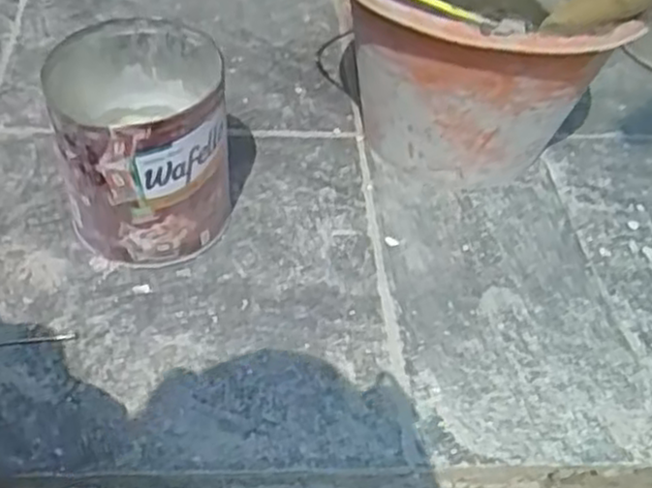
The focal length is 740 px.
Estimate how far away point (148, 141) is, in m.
0.59
